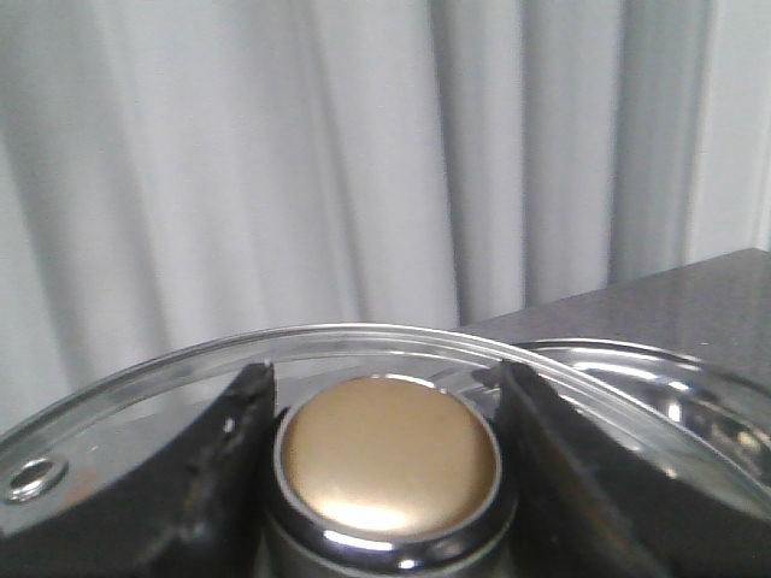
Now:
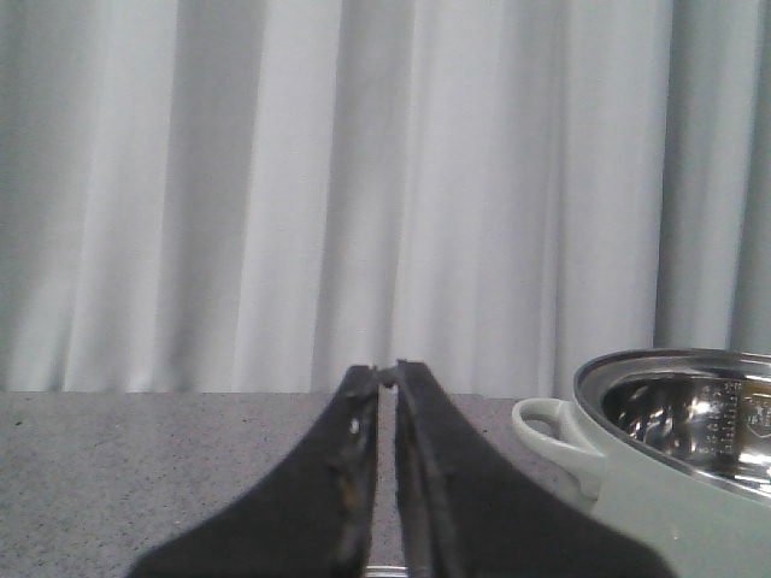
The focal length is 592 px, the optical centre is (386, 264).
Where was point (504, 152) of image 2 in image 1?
[256, 93]
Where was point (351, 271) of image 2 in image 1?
[88, 272]
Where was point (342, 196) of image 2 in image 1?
[47, 181]
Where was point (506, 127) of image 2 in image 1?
[252, 59]
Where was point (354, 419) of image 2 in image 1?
on the gripper
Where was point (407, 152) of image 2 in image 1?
[127, 106]
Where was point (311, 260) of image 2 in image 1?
[24, 274]
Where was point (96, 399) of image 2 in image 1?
out of view
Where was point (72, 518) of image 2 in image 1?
out of view
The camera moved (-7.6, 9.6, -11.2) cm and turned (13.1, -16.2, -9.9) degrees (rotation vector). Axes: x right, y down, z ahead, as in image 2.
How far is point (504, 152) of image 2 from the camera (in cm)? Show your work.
In image 1: (256, 93)
Lens distortion: small
Without the rotation = (256, 93) rotated by (-13.1, 16.2, 9.9) degrees = (445, 230)
Shift in y = 230 - 152 = 78 px
Pixels from centre = 230 - 264 = -34 px
Depth = (focal length * move down - pixels from centre * move ahead) / shift = (592 * 9.6 - (-34) * (-11.2)) / 78 = (5683.2 - 380.8) / 78 = 5302.4 / 78 = 68.0 cm
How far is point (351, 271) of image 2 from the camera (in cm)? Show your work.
In image 1: (88, 272)
Lens distortion: small
Without the rotation = (88, 272) rotated by (-13.1, 16.2, 9.9) degrees = (264, 369)
Shift in y = 369 - 271 = 98 px
Pixels from centre = 369 - 264 = 105 px
Depth = (focal length * move down - pixels from centre * move ahead) / shift = (592 * 9.6 - 105 * (-11.2)) / 98 = (5683.2 - (-1176)) / 98 = 6859.2 / 98 = 70.0 cm
